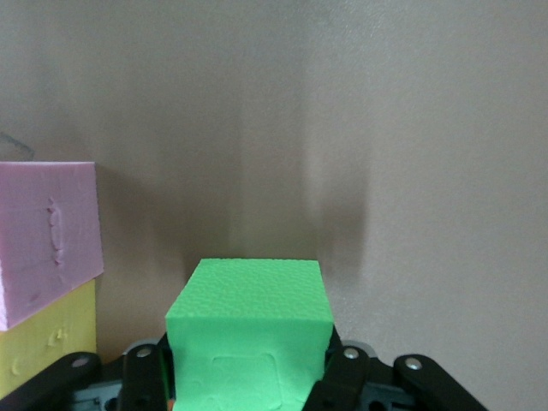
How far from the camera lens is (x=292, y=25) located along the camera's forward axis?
0.508ft

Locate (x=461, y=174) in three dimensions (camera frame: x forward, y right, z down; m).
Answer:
(0.161, 0.090, -0.017)

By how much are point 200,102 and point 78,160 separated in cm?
7.1

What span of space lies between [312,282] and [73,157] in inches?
5.38

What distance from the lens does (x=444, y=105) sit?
156mm

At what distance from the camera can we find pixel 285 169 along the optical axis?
165 millimetres

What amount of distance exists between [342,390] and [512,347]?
137 mm

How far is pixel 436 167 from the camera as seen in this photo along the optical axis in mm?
161

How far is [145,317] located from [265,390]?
9.2 cm

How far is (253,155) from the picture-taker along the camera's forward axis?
0.165 metres

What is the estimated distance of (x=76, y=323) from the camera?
16.7 centimetres

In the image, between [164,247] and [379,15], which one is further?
[164,247]

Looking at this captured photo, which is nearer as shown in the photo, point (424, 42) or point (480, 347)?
point (424, 42)

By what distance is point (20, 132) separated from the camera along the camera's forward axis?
170mm

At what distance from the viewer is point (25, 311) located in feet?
0.415

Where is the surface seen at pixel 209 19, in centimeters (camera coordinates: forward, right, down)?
(15.6, -3.2, -9.0)

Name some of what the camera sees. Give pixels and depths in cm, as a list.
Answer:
- yellow block [43, 343]: 14.4 cm
